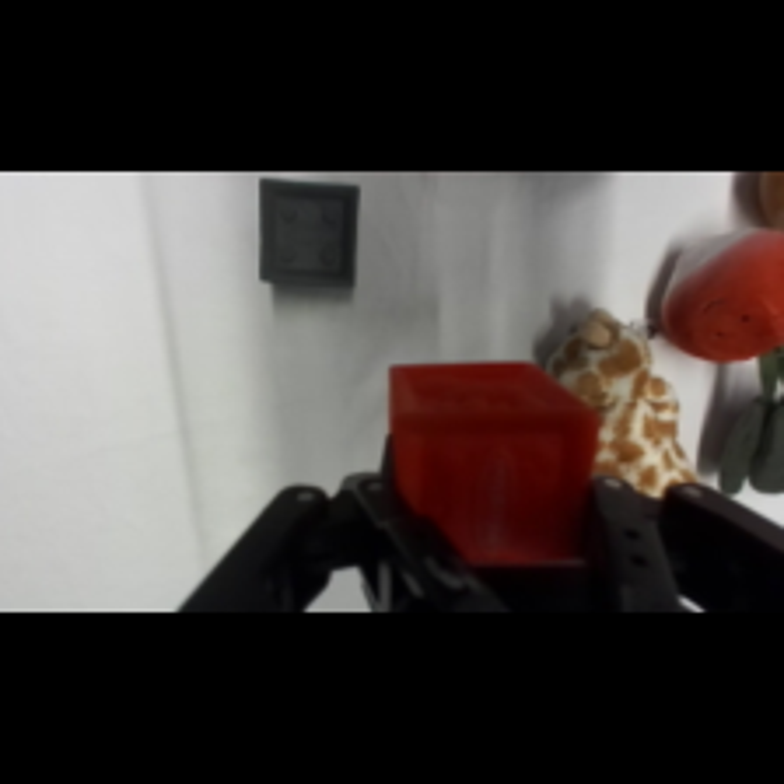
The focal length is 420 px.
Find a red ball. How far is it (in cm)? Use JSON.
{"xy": [740, 295], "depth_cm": 24.8}
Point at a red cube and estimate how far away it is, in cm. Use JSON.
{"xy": [488, 460], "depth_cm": 11.2}
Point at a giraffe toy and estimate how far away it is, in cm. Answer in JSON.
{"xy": [624, 407], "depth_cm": 27.7}
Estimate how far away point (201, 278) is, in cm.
29.2
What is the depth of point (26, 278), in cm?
28.4
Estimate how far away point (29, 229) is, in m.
0.278
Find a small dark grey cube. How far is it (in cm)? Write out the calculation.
Position in the image: (309, 232)
Edges: (260, 234), (355, 234)
Size in the image = 355 - 260 = 95 px
Physical size: about 5.4 cm
Depth = focal length * physical size / size in the image = 420 * 5.4 / 95 = 23.9 cm
